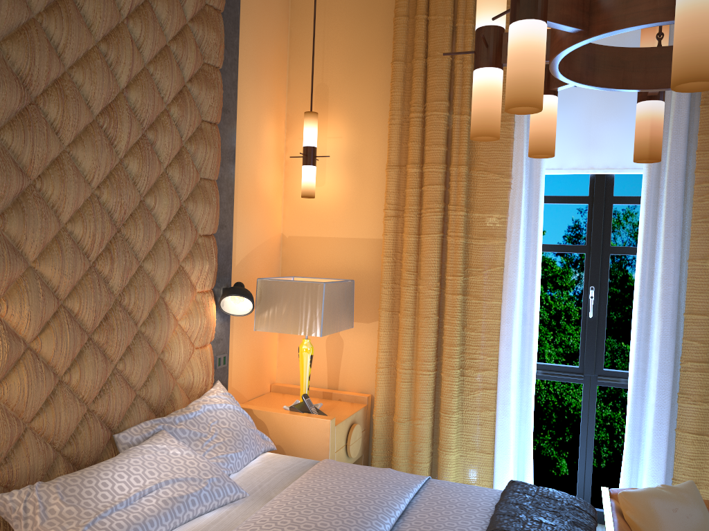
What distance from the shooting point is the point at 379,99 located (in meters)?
3.90

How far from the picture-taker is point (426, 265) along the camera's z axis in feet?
11.8

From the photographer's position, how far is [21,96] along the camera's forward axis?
2.11 m

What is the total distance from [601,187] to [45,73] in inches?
117

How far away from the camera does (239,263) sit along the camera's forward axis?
3.68m

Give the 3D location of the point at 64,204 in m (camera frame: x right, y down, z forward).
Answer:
(-1.09, -0.28, 2.30)

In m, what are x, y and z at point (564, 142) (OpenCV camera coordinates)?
(1.28, -0.83, 3.73)

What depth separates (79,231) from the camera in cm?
238

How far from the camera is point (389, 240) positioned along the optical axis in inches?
146

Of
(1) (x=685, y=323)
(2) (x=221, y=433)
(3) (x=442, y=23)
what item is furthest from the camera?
(3) (x=442, y=23)

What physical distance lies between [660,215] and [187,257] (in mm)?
2485

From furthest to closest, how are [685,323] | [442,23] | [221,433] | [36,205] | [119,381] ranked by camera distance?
1. [442,23]
2. [685,323]
3. [221,433]
4. [119,381]
5. [36,205]

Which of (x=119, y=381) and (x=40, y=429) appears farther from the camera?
(x=119, y=381)

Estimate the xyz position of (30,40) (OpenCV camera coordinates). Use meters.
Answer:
(-1.12, -0.82, 2.12)

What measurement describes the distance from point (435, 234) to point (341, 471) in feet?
4.81

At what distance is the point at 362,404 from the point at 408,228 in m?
1.15

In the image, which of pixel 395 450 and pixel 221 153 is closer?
pixel 221 153

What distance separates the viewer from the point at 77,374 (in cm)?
241

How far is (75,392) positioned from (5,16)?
4.53 ft

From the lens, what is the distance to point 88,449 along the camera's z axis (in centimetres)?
247

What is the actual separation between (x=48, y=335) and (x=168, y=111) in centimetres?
119

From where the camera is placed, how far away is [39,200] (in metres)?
2.20

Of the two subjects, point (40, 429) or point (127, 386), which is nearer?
point (40, 429)
